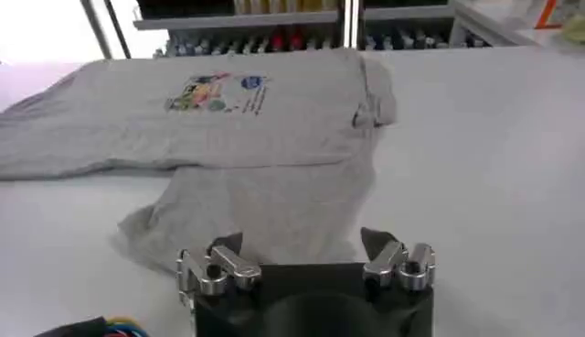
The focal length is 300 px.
Question: The spot at pixel 543,161 or the spot at pixel 64,133: which one is farther away from the camera?
Answer: spot at pixel 64,133

Question: Work out how far the spot at pixel 441,106 is from the camera's viewpoint. I need it in millimetres. Number only.
Answer: 403

Question: what depth is the spot at pixel 409,159 at
I need it in millimetres. Number only.
Answer: 318

Question: Could you check if the spot at pixel 148,311 is closer to the camera than 100 mm? Reply YES or NO.
Answer: NO

